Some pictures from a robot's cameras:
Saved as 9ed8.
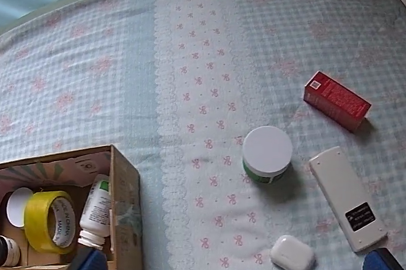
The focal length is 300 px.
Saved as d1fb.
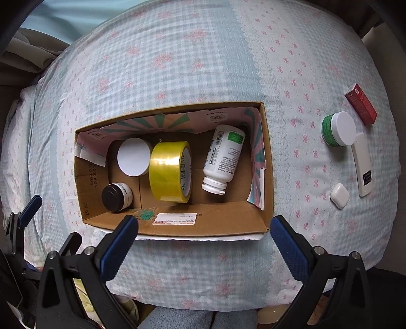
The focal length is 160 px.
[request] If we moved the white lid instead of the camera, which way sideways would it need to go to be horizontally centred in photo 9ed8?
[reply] left
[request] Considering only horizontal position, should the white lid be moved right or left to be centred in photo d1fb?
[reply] right
